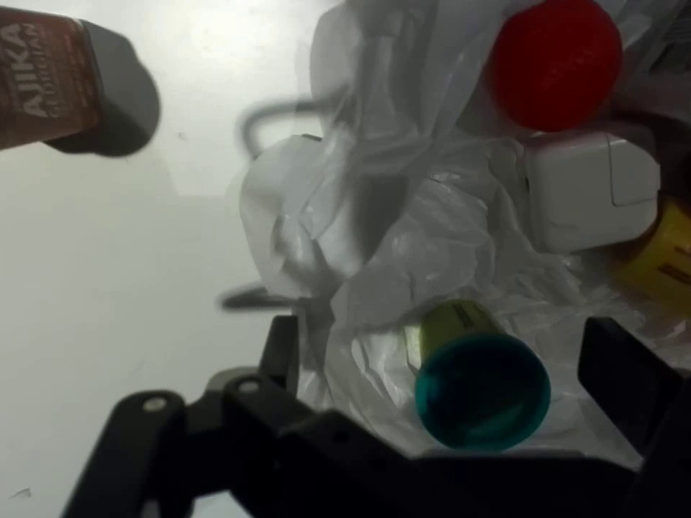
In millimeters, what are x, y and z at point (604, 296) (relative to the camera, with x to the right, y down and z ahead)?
(114, 17, 234)

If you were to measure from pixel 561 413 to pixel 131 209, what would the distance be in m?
0.218

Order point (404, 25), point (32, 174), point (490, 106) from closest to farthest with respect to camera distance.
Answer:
point (404, 25), point (490, 106), point (32, 174)

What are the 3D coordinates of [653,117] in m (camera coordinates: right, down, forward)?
(0.109, -0.050, 0.188)

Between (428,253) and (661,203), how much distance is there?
0.092m

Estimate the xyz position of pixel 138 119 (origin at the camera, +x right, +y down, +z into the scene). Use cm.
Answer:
(-8.8, -5.9, 22.4)

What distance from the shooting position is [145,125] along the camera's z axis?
224 mm

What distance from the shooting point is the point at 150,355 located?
265mm

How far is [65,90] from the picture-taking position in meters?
0.188

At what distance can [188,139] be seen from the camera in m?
0.226

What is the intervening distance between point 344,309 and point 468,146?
8.3 cm

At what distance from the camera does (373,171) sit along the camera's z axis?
16.0 centimetres

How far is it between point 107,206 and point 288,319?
0.439ft

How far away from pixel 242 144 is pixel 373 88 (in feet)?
0.282

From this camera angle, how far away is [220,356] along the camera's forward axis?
10.37 inches

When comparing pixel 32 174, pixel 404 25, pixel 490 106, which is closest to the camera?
pixel 404 25

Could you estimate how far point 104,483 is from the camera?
8.6 cm

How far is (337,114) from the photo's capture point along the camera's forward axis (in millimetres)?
177

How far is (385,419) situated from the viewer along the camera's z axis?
237 mm

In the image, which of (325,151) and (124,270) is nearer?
(325,151)

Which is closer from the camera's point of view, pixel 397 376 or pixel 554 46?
pixel 554 46

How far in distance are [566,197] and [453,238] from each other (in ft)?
0.167
